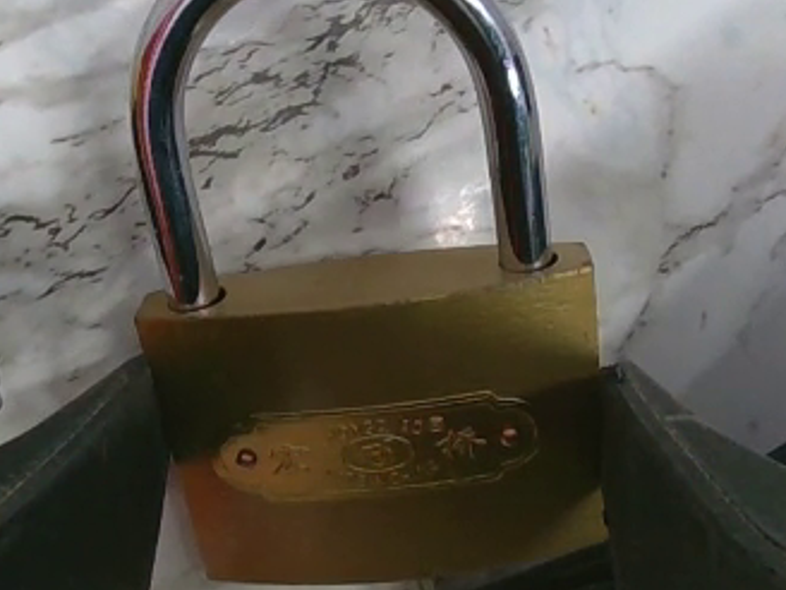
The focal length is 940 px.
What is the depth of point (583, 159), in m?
0.174
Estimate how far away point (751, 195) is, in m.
0.189
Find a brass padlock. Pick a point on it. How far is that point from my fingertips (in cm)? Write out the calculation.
Where the fingertips would meet: pixel (385, 384), depth ≈ 14.9 cm
Brass padlock: pixel (379, 416), depth ≈ 13.7 cm
Forward = object depth − fingertip depth = 13.7 − 14.9 = -1.2 cm
Right of the fingertips ≈ 0.0 cm
Down from the fingertips ≈ 0.3 cm
Total distance = √(forward² + right² + down²) = √((-1.2)² + 0.0² + 0.3²) = 1.2 cm
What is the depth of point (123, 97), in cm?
14.3
